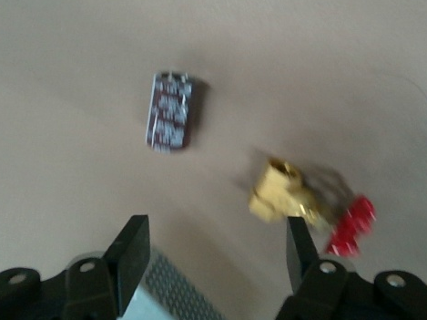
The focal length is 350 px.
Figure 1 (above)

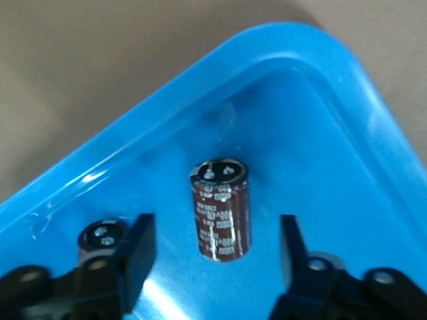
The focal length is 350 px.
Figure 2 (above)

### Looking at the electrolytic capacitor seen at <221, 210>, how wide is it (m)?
0.024 metres

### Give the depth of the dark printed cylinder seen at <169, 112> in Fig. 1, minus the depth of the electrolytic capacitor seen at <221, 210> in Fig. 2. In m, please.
0.071 metres

